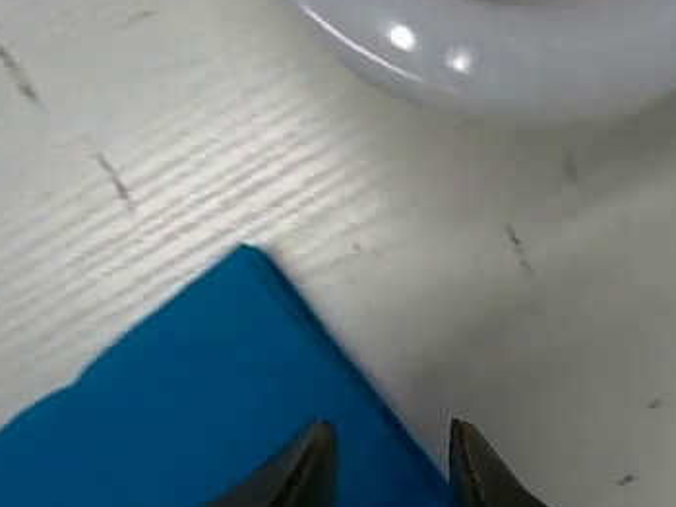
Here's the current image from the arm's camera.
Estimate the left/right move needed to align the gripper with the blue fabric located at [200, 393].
Left: 5.1 cm.
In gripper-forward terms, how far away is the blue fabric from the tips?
3.5 cm.
